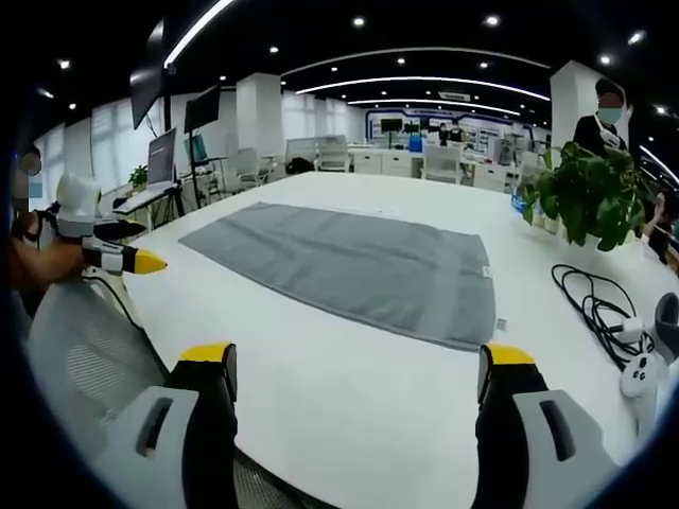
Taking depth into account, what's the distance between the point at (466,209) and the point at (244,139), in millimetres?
About 4632mm.
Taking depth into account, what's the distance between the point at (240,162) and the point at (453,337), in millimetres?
About 3788mm.
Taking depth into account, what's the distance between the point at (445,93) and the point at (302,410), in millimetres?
About 6856mm.
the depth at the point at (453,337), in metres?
About 0.233m.
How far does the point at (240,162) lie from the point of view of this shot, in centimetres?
About 314.7cm.
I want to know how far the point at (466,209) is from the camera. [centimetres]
About 65.9cm.
